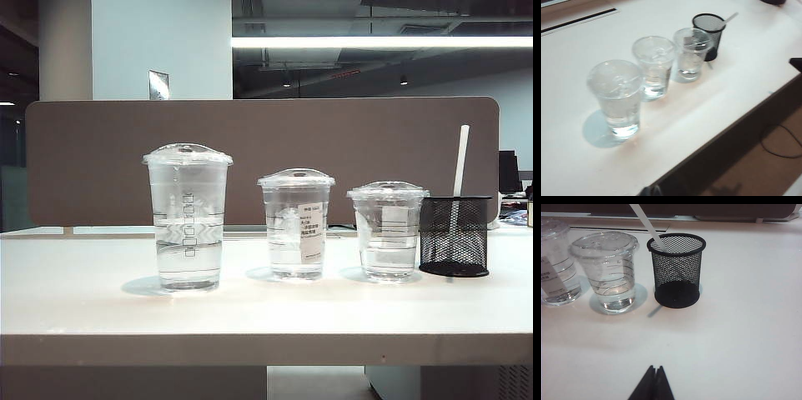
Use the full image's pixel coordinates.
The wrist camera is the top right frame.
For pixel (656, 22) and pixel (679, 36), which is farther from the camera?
That's pixel (656, 22).
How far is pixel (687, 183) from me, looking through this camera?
The camera is 1192 millimetres from pixel (687, 183).
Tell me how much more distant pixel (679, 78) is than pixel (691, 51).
88 millimetres behind.
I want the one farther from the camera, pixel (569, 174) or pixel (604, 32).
Pixel (604, 32) is the farther one.
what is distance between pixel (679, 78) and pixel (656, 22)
Roughly 274 millimetres.
